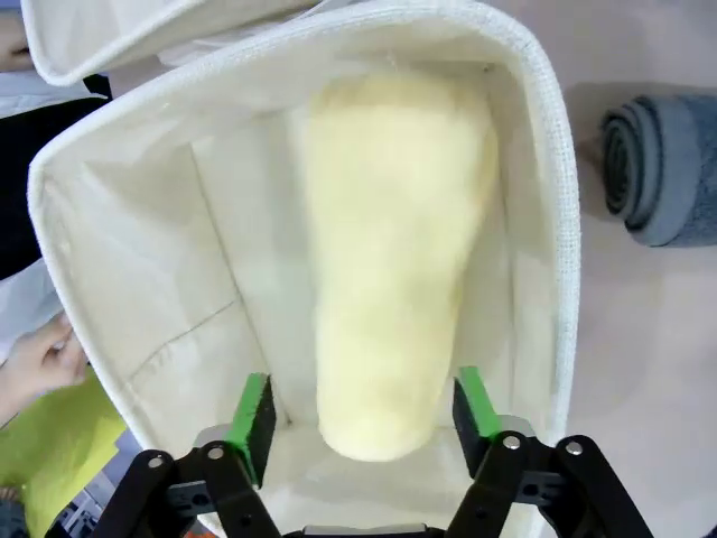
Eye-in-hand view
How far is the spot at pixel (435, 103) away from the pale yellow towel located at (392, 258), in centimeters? Around 7.1cm
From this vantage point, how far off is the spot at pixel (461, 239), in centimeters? Around 18.6cm
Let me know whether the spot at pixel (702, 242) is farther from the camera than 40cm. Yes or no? No
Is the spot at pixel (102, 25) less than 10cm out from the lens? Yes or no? No
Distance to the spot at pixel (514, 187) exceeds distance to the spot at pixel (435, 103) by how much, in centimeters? Around 4.9cm
